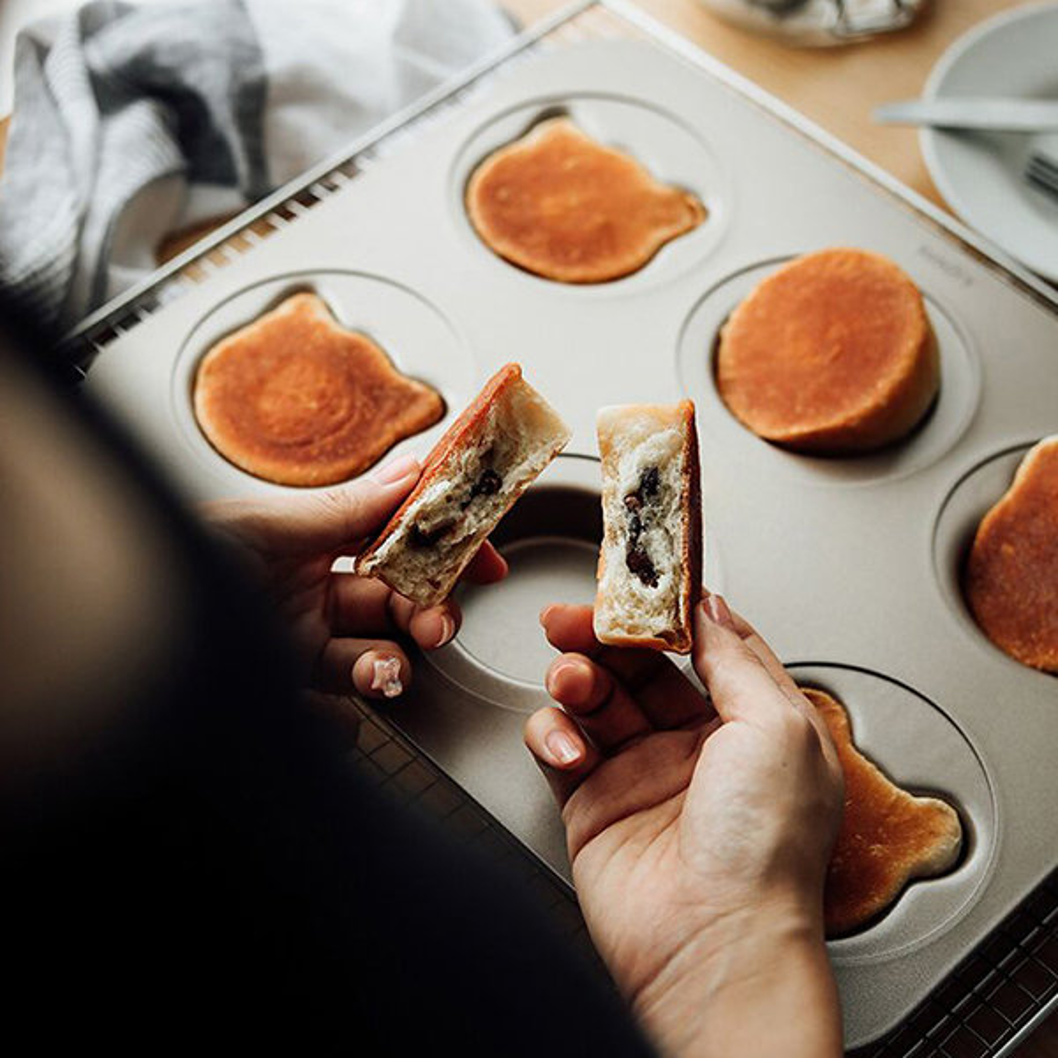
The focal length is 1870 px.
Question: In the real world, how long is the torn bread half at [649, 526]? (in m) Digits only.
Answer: 0.070

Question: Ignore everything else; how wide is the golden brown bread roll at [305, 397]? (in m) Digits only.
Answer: 0.084

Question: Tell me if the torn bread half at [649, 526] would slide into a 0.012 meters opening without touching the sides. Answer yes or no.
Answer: no

